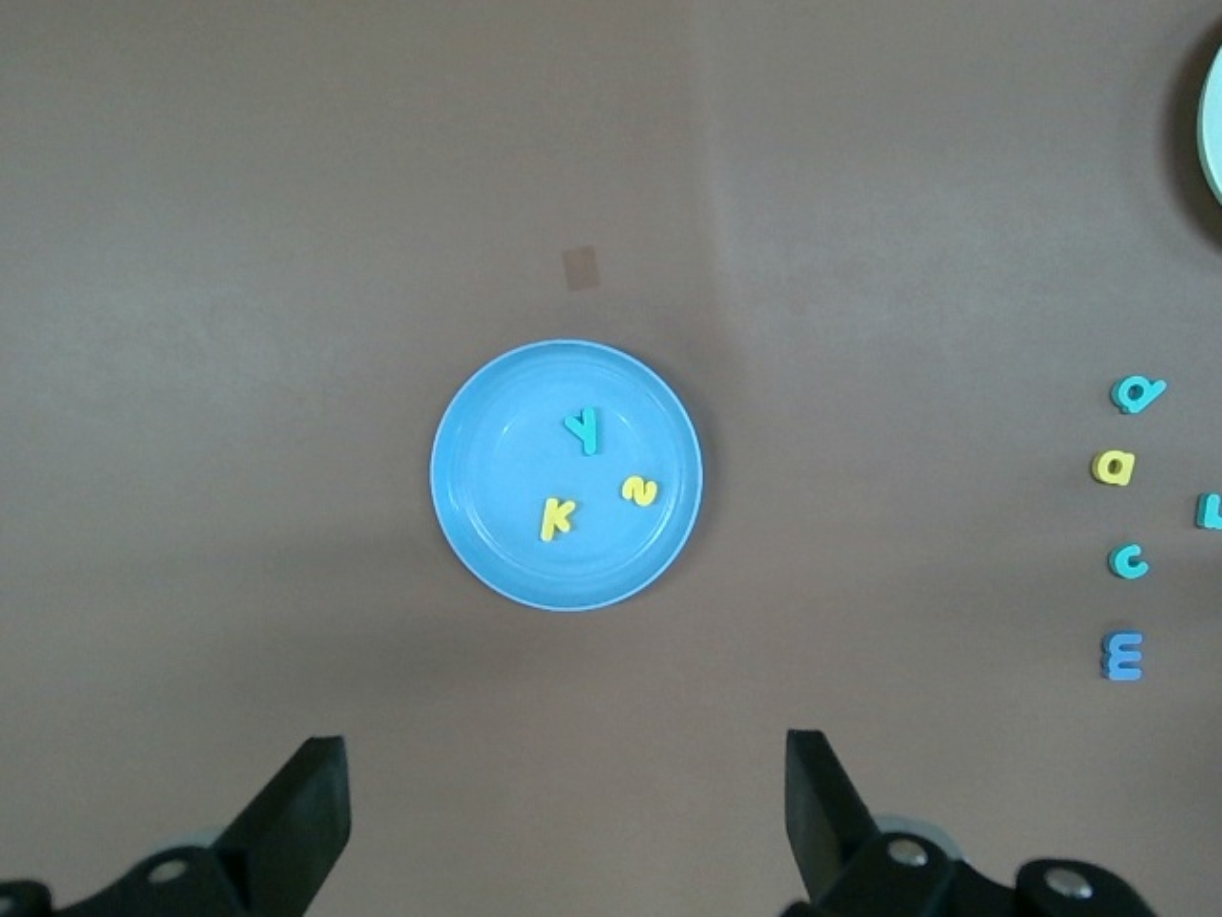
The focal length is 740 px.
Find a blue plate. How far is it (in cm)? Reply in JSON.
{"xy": [566, 421], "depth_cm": 54.9}
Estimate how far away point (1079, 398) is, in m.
0.54
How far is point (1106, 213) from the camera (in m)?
0.53
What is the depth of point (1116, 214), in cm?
52.6
